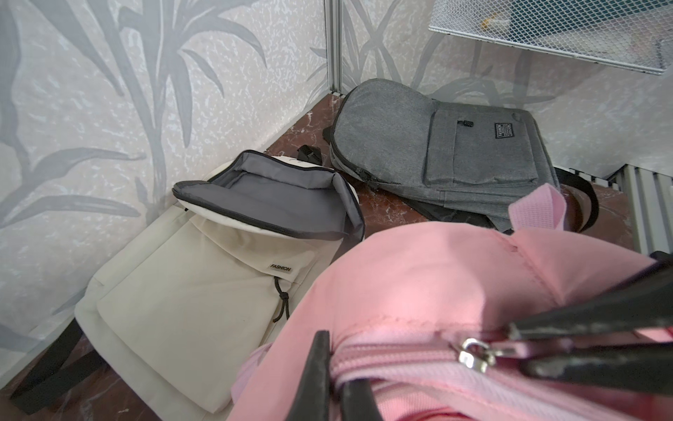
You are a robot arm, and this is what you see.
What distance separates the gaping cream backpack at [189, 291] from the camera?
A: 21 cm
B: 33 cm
B
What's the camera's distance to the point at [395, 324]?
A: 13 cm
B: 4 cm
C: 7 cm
C
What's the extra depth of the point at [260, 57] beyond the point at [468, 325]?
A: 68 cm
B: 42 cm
B
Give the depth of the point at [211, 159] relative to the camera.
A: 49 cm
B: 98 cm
A
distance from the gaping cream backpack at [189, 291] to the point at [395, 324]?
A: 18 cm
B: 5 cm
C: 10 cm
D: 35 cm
D
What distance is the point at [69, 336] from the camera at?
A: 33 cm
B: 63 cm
A
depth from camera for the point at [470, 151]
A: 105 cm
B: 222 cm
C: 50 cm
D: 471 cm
C
